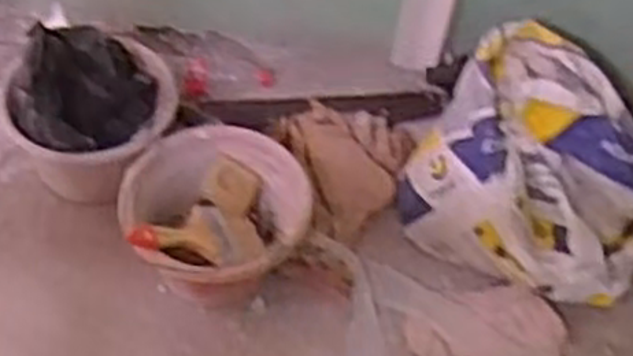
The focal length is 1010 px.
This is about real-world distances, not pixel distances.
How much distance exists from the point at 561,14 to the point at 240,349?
81.6 centimetres

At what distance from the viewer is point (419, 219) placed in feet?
4.938

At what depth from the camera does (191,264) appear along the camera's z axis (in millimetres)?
1328

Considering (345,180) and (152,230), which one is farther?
(345,180)

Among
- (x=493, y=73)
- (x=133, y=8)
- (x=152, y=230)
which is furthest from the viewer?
(x=133, y=8)

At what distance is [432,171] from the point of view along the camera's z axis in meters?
1.470

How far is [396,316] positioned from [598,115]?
1.262ft

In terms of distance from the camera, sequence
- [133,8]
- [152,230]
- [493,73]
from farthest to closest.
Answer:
[133,8], [493,73], [152,230]

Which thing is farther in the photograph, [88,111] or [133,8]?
[133,8]

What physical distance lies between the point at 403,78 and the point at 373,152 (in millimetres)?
161

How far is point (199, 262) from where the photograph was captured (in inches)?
52.78

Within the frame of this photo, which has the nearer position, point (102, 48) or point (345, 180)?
point (102, 48)

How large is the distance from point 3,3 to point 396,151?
0.729 metres

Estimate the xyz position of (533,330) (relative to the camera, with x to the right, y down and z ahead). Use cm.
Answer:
(30.0, 21.3, 144.3)

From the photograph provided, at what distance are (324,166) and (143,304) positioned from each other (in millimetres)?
357

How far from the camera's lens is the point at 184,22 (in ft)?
5.598

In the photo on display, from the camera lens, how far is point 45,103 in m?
1.325

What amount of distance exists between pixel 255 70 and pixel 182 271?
484mm

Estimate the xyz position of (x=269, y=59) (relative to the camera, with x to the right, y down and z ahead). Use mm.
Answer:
(-80, -198, 1702)

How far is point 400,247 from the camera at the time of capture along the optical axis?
1547mm

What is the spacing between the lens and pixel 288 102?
1703mm

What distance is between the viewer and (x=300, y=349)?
1.392m

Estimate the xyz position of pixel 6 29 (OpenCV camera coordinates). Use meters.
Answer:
(-0.545, -0.262, 1.750)
